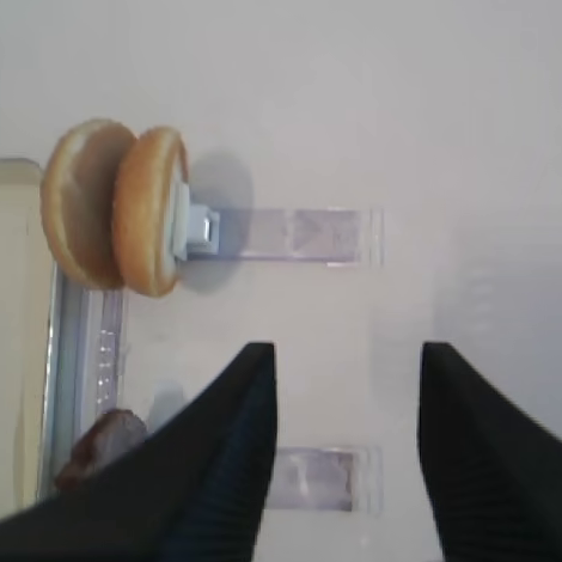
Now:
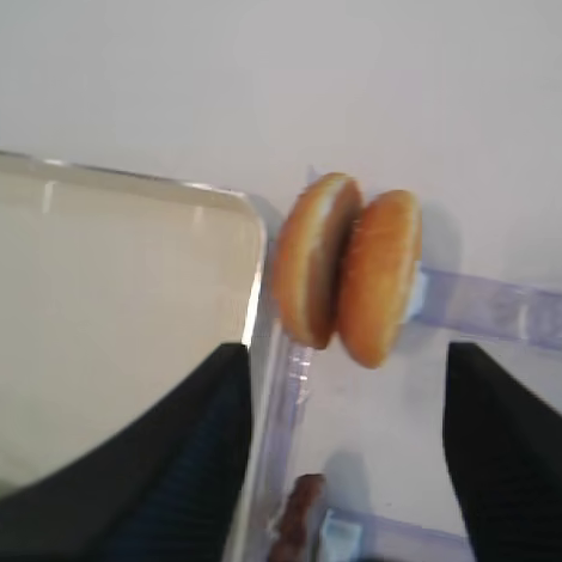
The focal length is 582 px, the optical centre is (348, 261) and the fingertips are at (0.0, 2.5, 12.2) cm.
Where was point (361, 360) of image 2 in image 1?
[139, 287]
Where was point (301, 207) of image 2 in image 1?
[57, 150]
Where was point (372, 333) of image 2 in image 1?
[135, 254]
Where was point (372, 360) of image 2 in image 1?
[145, 284]
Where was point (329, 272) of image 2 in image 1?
[94, 208]
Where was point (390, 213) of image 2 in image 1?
[144, 144]
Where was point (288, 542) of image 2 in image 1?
[76, 461]
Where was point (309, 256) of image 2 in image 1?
[62, 190]
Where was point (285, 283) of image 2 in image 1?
[49, 223]
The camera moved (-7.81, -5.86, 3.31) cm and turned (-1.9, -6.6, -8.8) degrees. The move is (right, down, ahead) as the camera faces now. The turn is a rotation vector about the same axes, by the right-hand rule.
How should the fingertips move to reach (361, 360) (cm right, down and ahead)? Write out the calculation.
In image 1: (139, 287)
Lens distortion: small
Without the rotation = (139, 287) rotated by (1.9, 6.6, 8.8) degrees = (212, 241)
Shift in x = 212 - 361 = -149 px
Pixels from centre = 212 - 348 = -136 px
Depth = (focal length * move right - pixels from centre * move ahead) / shift = (582 * (-7.81) - (-136) * 3.31) / (-149) = (-4545.42 - (-450.16)) / (-149) = -4095.26 / (-149) = 27.5 cm
Right of the camera = (x - centre x) * depth / focal length = (361 - 348) * 27.5 / 582 = 0.6 cm
Down from the camera = (y - centre y) * depth / focal length = (360 - 261) * 27.5 / 582 = 4.7 cm
Offset = (right, down, depth) - fingertips = (0.6, 4.7, 27.5) - (0.0, 2.5, 12.2) = (0.6, 2.2, 15.3) cm
Between the fingers? no
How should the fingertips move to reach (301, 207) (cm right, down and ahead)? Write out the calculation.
In image 1: (57, 150)
Lens distortion: small
Without the rotation = (57, 150) rotated by (1.9, 6.6, 8.8) degrees = (155, 99)
Shift in x = 155 - 301 = -146 px
Pixels from centre = 155 - 348 = -193 px
Depth = (focal length * move right - pixels from centre * move ahead) / shift = (582 * (-7.81) - (-193) * 3.31) / (-146) = (-4545.42 - (-638.83)) / (-146) = -3906.59 / (-146) = 26.8 cm
Right of the camera = (x - centre x) * depth / focal length = (301 - 348) * 26.8 / 582 = -2.2 cm
Down from the camera = (y - centre y) * depth / focal length = (207 - 261) * 26.8 / 582 = -2.5 cm
Offset = (right, down, depth) - fingertips = (-2.2, -2.5, 26.8) - (0.0, 2.5, 12.2) = (-2.2, -5.0, 14.6) cm
Between the fingers? no
